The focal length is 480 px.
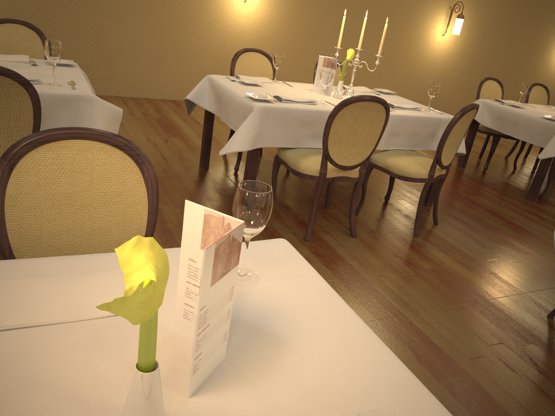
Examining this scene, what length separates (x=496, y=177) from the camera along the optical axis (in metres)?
5.20

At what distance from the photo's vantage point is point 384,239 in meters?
3.27

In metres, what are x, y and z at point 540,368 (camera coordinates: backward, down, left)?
(-2.23, 0.74, -1.22)

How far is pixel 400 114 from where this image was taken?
11.4 ft

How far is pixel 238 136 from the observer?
9.46 ft

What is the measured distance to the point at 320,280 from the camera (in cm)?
117

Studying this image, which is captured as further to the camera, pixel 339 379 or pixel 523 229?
pixel 523 229

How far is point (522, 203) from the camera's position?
4.50 m

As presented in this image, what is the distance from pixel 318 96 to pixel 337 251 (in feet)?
4.21

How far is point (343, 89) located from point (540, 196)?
2.29 metres

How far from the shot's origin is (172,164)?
395cm

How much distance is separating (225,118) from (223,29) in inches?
123

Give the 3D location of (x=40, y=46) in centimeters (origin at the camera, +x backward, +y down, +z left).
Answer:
(-343, -115, 169)

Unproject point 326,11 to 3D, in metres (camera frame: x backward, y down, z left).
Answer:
(-6.53, -2.67, -0.67)

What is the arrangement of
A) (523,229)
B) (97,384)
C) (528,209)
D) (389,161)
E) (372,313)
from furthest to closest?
(528,209) → (523,229) → (389,161) → (372,313) → (97,384)

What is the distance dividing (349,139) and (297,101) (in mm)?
539

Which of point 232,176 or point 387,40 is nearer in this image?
point 232,176

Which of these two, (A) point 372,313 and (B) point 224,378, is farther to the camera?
(A) point 372,313

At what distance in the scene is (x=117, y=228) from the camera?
140 centimetres

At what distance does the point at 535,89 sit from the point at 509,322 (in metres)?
4.35

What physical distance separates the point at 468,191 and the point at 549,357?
8.11 feet

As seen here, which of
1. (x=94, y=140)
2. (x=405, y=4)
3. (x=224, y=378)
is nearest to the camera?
(x=224, y=378)

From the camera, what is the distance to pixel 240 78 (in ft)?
11.9
